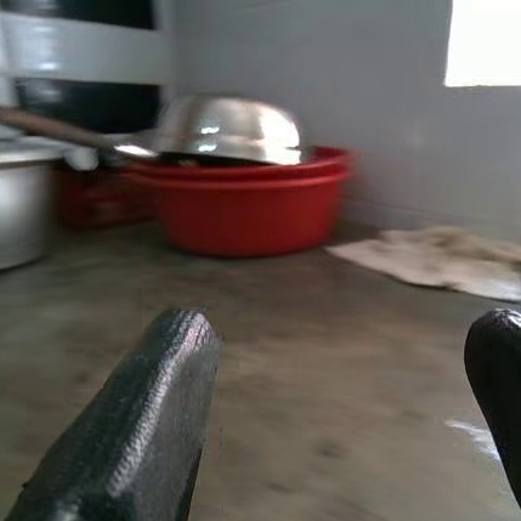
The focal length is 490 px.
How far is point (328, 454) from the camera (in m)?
0.252
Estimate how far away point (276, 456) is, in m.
0.252
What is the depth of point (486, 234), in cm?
60.6
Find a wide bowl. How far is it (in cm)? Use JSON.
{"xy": [217, 126], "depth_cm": 56.6}
